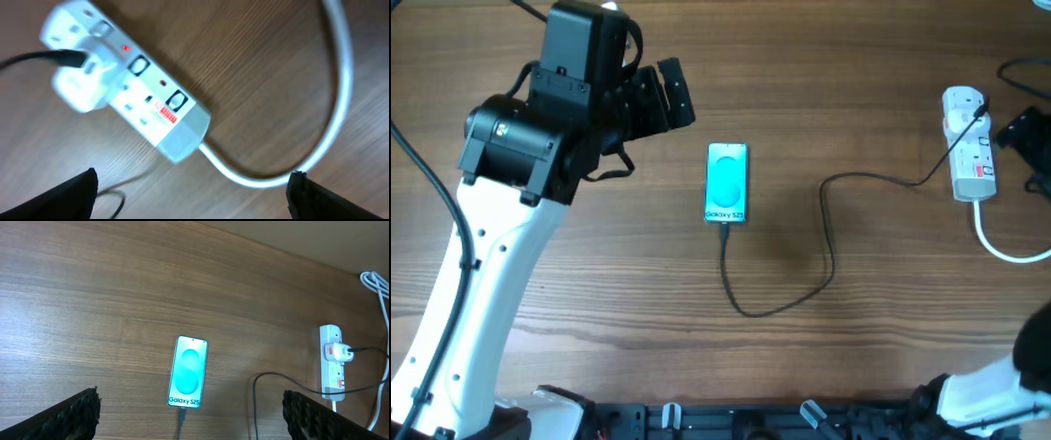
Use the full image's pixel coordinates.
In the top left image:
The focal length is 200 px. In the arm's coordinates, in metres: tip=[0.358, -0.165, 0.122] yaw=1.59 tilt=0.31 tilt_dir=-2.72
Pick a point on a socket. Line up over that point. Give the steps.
Socket: pixel (131, 85)
Spot straight below the gripper: (207, 124)
Gap right in the image ≈ -0.082 m
Gap up in the image ≈ 0.042 m
Image right, in the arm's axes = (cos(yaw), sin(yaw)) = (cos(1.59), sin(1.59)) = (-0.019, 1.000)
Image up, in the arm's axes = (-sin(yaw), cos(yaw)) = (-1.000, -0.019)
Move = gap right × image right + gap up × image up = -0.082 × (-0.019, 1.000) + 0.042 × (-1.000, -0.019) = (-0.040, -0.083) m
Goal = tip + move = (0.358, -0.165) + (-0.040, -0.083) = (0.318, -0.248) m
Length of the move = √((-0.040)² + (-0.083)²) = 0.092 m
Lined up before moving (within 0.02 m)? 0.092 ≥ 0.02, so no
